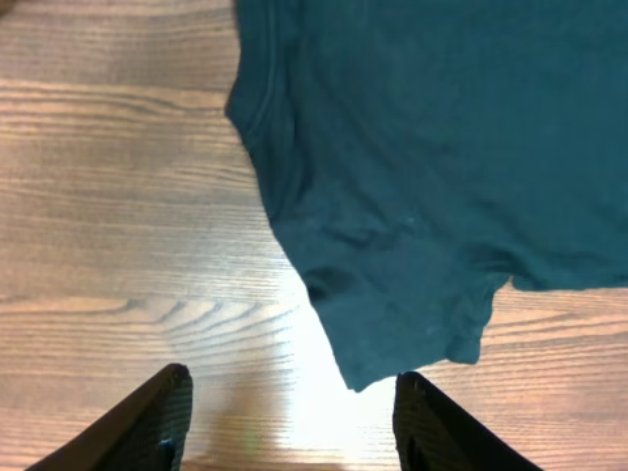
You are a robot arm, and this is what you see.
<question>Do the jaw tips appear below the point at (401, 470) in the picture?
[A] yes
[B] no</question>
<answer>[B] no</answer>
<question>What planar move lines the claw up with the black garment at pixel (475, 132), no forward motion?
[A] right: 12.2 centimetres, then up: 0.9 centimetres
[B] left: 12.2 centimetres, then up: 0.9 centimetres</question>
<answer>[A] right: 12.2 centimetres, then up: 0.9 centimetres</answer>
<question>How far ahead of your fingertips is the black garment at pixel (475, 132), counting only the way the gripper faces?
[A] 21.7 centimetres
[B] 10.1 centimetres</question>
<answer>[A] 21.7 centimetres</answer>
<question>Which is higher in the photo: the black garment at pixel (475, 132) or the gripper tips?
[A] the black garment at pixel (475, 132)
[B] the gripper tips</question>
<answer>[A] the black garment at pixel (475, 132)</answer>
